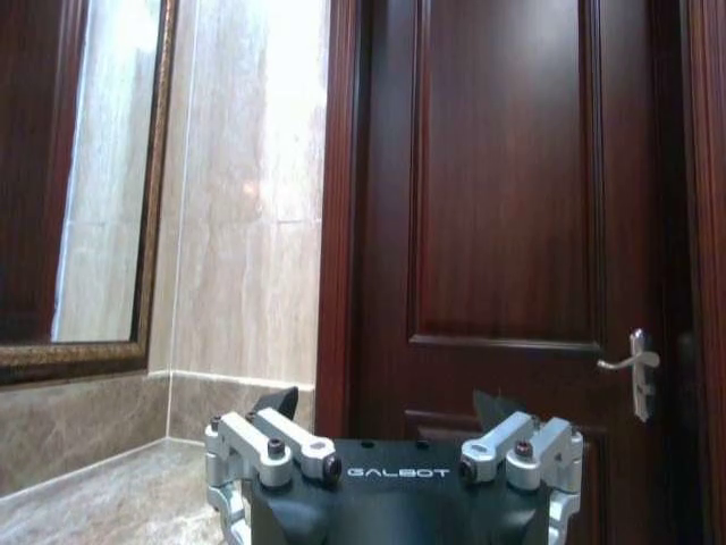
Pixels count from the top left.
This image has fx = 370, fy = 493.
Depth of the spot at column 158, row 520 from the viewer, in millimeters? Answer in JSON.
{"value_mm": 553}

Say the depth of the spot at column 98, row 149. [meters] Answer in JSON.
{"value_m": 1.006}

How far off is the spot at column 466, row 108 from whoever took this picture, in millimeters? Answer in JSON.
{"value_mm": 955}

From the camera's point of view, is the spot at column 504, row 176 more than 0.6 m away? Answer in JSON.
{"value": true}

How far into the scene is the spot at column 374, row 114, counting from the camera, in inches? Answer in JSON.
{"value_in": 39.3}

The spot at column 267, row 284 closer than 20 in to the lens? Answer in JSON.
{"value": false}

